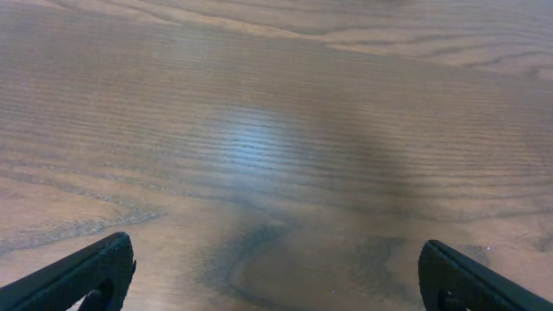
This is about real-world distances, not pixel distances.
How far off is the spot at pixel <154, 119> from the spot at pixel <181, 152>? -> 1.4 in
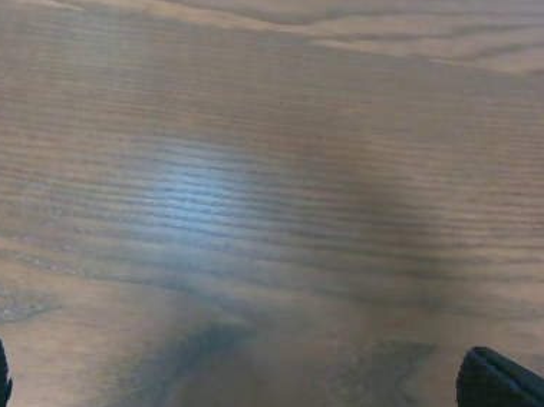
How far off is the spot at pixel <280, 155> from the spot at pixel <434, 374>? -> 4.8 in
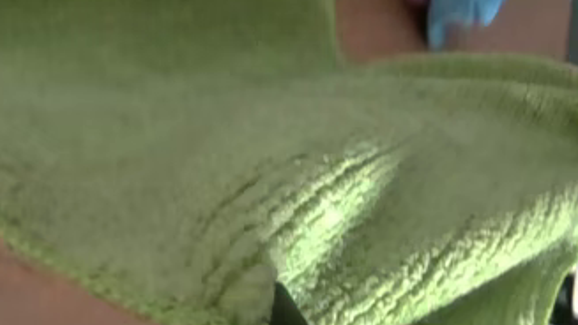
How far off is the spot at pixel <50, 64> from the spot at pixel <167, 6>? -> 2.8 in
